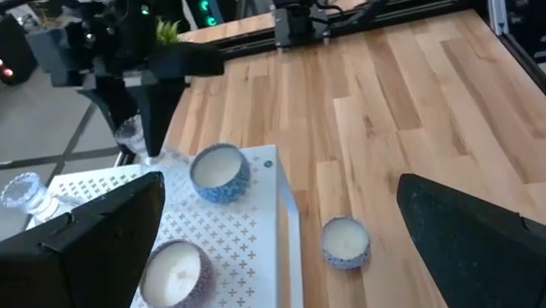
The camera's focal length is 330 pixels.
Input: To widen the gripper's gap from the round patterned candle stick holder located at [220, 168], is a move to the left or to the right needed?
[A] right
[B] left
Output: A
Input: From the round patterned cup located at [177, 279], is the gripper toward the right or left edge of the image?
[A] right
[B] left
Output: A
